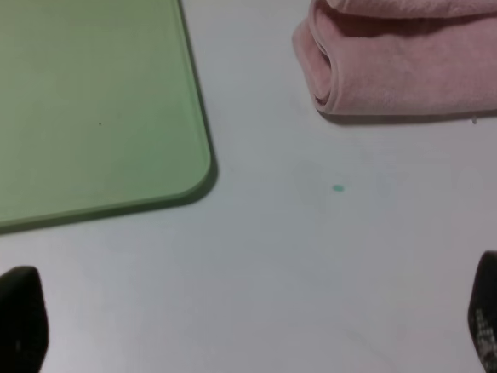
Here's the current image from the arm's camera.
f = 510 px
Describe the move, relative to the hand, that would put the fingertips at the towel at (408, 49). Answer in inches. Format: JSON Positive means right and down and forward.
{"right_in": 5.0, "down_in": -0.3, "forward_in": 11.6}
